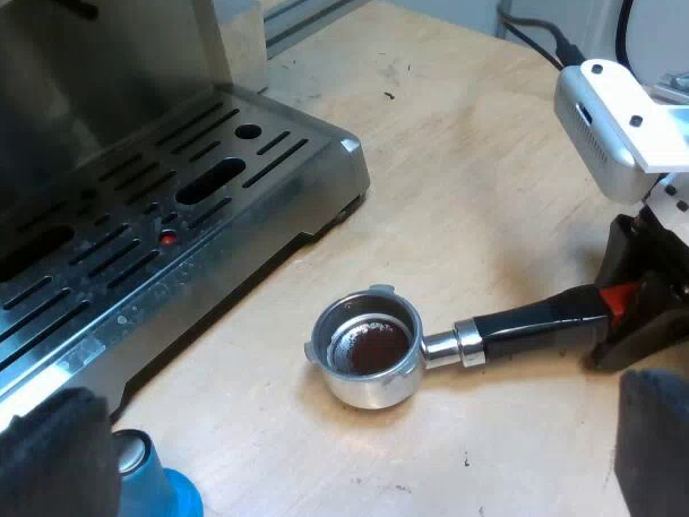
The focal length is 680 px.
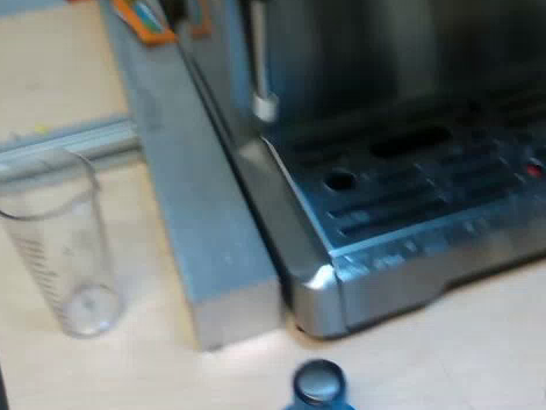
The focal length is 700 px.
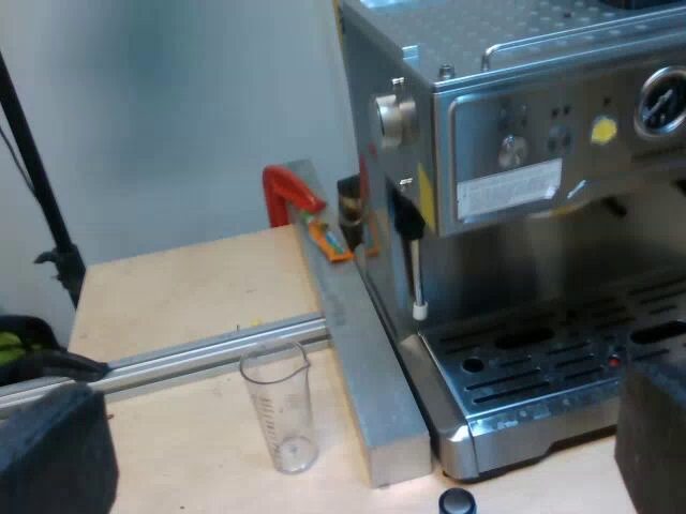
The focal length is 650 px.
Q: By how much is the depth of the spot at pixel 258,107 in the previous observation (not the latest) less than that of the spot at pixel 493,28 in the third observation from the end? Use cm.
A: 94.9
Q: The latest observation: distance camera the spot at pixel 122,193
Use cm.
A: 138.0
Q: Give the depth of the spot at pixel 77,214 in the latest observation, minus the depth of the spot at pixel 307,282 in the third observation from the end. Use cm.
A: 93.1
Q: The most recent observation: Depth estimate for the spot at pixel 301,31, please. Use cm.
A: 126.9
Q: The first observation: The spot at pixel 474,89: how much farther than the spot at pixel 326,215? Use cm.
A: 16.8
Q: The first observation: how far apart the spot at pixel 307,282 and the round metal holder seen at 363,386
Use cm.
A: 11.7
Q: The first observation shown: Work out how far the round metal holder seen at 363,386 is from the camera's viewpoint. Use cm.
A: 36.1
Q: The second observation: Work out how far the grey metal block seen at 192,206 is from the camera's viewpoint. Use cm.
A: 43.4
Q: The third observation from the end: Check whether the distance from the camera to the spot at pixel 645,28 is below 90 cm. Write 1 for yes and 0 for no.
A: 0
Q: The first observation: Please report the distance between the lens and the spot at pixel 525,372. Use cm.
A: 40.6
